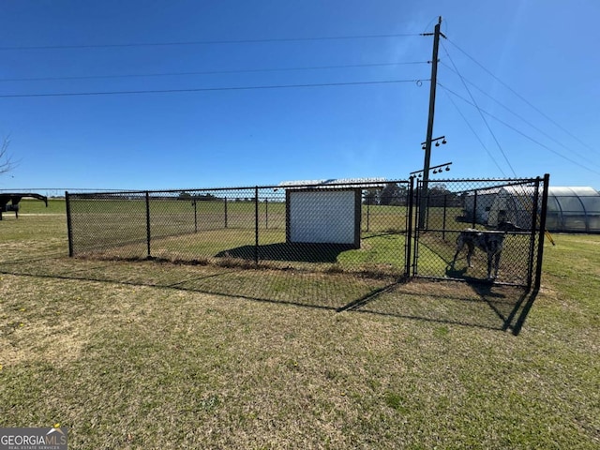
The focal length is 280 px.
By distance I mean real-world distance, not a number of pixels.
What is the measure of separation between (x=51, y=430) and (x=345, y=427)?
6.28ft

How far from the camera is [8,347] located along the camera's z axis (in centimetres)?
285

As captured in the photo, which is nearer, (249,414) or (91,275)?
(249,414)

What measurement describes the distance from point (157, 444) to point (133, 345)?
145 cm

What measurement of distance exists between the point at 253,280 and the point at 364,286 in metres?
1.99

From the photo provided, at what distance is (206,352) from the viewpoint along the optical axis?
2789mm

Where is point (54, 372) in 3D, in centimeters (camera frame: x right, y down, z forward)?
(-212, 128, 245)

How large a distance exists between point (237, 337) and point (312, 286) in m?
2.05

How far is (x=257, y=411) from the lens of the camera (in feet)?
6.60

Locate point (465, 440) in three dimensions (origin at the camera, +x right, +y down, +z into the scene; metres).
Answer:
(1.04, 1.35, 1.78)

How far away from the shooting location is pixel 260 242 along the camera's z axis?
10.4 m

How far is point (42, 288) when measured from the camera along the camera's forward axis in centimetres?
473

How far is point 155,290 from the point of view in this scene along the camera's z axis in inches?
184

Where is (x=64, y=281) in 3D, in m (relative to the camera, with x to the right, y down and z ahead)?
(-4.26, 1.03, 5.13)

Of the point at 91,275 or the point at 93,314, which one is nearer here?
the point at 93,314

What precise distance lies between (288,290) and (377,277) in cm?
177

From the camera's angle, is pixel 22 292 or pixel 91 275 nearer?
pixel 22 292

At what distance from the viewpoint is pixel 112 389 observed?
223 centimetres

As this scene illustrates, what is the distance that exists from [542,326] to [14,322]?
6338mm

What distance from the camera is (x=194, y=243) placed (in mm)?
10047

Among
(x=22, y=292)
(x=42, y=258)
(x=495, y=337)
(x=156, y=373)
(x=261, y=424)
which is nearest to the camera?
(x=261, y=424)

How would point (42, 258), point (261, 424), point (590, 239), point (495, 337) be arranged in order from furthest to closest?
point (590, 239), point (42, 258), point (495, 337), point (261, 424)

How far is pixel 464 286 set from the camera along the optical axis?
491cm
